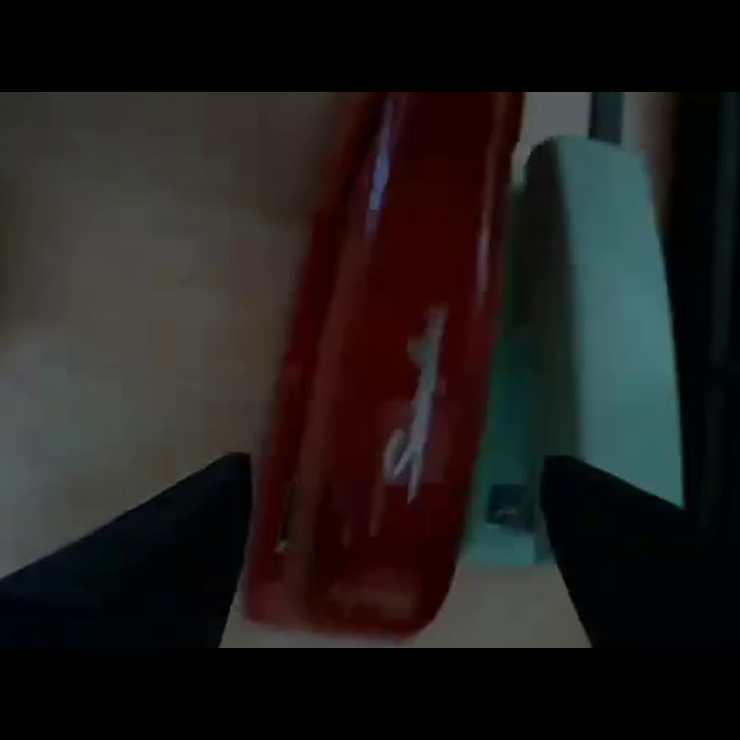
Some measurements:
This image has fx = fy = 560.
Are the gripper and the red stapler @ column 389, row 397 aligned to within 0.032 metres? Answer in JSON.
{"answer": true}
